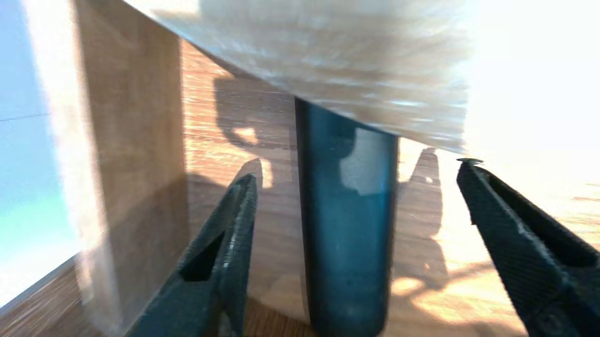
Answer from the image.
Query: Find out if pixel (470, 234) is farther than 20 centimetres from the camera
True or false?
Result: False.
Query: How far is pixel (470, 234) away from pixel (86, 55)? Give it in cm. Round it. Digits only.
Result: 19
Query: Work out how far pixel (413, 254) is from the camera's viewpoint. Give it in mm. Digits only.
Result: 171
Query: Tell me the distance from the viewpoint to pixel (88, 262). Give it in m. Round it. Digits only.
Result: 0.11
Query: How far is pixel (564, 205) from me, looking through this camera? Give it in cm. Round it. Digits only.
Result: 15
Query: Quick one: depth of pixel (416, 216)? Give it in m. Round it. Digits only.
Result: 0.16
